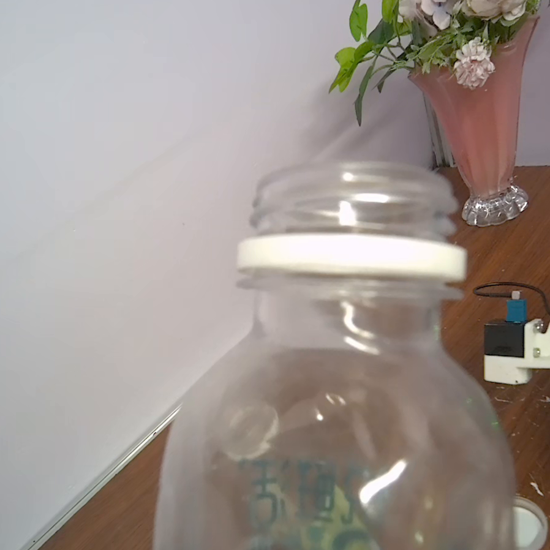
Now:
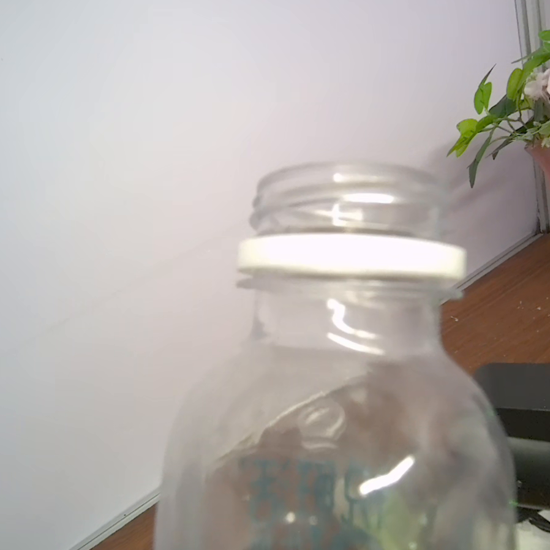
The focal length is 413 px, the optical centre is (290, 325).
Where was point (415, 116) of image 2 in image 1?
[294, 49]
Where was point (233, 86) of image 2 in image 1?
[63, 24]
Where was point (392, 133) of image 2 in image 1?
[271, 71]
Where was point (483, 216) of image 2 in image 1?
[379, 155]
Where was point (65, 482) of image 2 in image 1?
out of view
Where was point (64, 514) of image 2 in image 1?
out of view
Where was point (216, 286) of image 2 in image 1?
[92, 272]
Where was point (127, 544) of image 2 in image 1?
out of view
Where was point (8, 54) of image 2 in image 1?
out of view
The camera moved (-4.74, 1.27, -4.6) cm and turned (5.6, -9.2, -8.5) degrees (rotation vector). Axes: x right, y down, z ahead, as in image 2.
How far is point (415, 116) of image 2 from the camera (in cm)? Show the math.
Match in image 1: (294, 49)
Lens distortion: small, but non-square pixels can throw off triangulation
Estimated depth ≈ 66.4 cm
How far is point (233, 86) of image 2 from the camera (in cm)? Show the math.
Match in image 1: (63, 24)
Lens distortion: small, but non-square pixels can throw off triangulation
Estimated depth ≈ 54.4 cm
